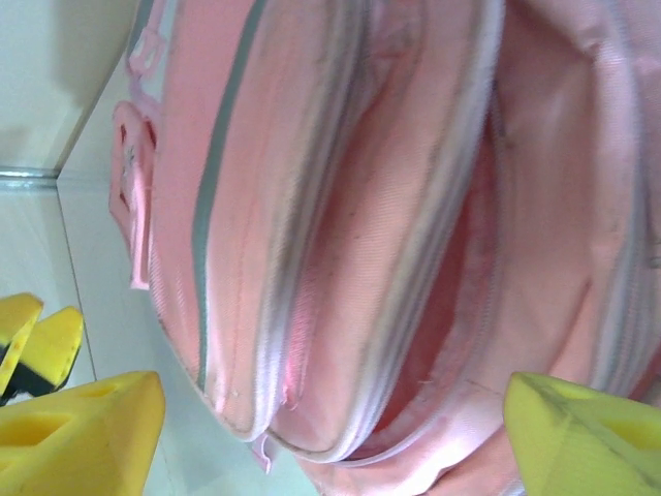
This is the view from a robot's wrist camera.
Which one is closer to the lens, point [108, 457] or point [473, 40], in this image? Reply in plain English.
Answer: It's point [108, 457].
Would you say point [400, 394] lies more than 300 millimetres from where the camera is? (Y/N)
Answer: N
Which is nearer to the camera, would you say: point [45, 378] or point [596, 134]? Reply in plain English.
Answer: Point [596, 134] is nearer.
